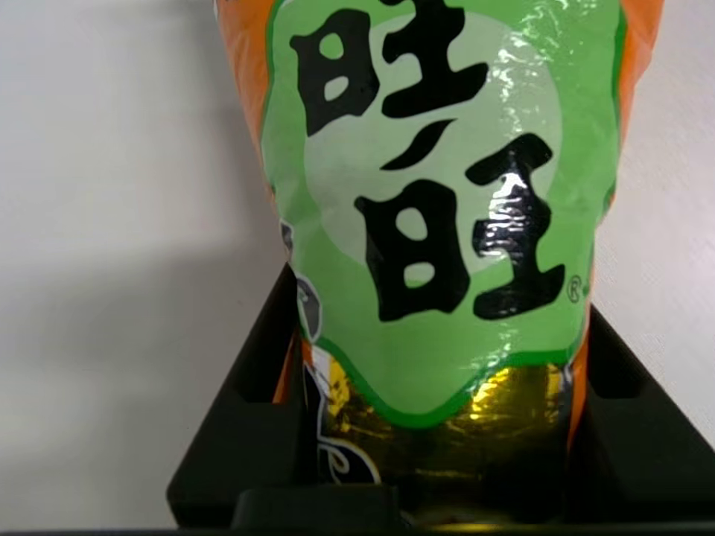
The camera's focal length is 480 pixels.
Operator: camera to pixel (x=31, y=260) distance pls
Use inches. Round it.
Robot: 6 inches from the camera.
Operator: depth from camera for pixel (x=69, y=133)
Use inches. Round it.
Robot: Around 6 inches.
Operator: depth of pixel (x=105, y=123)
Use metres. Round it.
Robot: I'd say 0.14 metres.
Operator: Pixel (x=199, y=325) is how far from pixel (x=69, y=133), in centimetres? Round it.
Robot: Roughly 7 centimetres.
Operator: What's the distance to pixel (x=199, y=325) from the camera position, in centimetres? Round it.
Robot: It's roughly 13 centimetres from the lens.
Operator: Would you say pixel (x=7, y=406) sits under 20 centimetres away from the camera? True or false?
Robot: True.
